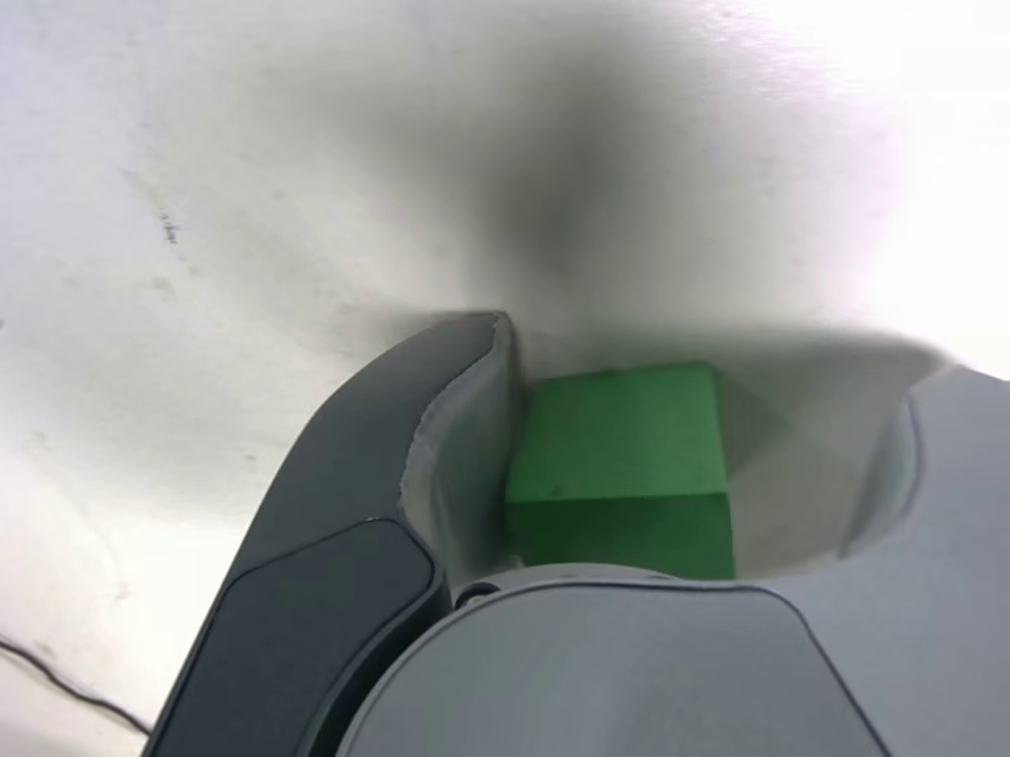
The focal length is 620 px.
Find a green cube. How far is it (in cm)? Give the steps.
Pixel: (619, 469)
Opposite edges: (507, 485), (724, 470)
Size in the image = sqrt((724 - 507)^2 + (485 - 470)^2) = 218 px
Real size: about 3.9 cm
Distance from the camera = focal length * real size / size in the image = 620 * 3.9 / 218 = 11.1 cm
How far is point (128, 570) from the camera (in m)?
0.235
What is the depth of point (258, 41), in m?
0.113
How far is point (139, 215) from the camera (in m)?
0.140
